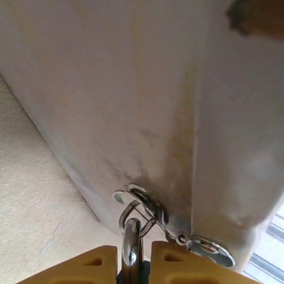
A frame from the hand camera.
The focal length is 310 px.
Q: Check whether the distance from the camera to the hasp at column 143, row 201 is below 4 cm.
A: nope
